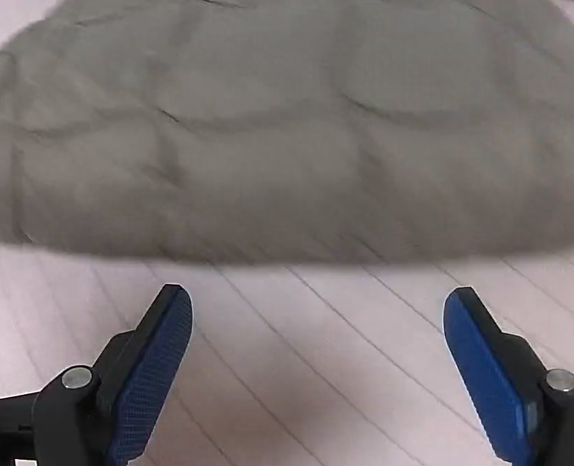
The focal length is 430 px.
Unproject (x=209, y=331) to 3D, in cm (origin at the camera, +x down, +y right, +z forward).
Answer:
(5.9, -4.6, 24.6)

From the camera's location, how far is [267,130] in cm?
20.8

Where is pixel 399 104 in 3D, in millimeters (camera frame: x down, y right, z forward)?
(-65, 58, 207)

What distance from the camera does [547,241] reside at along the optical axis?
0.22m

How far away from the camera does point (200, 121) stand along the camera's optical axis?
211 mm

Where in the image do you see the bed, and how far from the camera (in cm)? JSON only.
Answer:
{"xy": [324, 428], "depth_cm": 21.1}

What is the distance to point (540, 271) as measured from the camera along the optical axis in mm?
252

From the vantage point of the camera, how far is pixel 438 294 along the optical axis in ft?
0.83

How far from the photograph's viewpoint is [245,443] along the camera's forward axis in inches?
8.20

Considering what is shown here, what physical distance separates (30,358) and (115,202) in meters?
0.12

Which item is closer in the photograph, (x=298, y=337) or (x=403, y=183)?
(x=403, y=183)

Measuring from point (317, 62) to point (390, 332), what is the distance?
15.7 centimetres

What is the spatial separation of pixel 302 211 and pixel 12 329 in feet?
0.70

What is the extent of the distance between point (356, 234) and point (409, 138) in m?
0.06

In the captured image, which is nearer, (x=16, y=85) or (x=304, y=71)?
(x=304, y=71)

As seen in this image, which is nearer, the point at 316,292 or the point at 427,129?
the point at 427,129

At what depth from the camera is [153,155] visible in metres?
0.21

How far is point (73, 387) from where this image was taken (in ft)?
0.24
